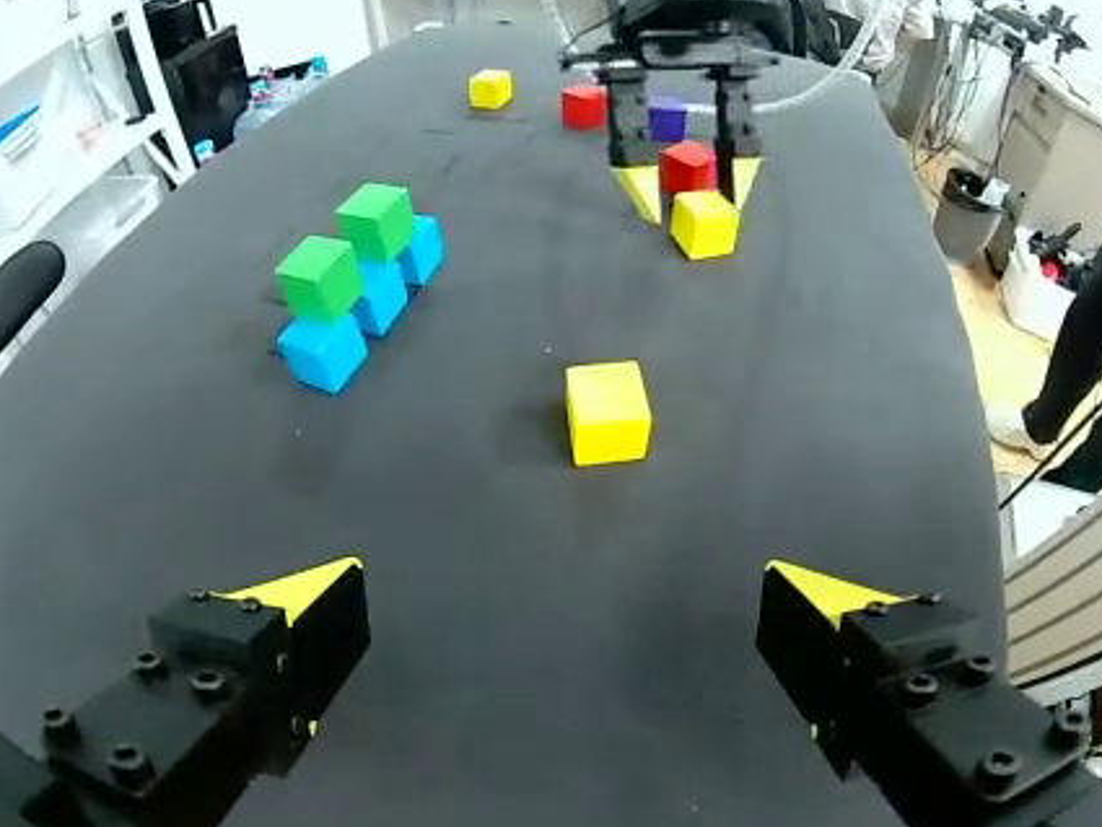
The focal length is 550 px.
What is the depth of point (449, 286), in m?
0.31
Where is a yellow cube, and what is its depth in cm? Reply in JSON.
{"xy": [608, 410], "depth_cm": 21.1}
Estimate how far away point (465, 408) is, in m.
0.25
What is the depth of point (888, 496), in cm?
21.0
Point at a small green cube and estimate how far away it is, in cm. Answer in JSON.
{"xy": [377, 216], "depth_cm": 25.5}
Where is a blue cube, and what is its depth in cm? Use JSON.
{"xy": [325, 356], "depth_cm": 24.1}
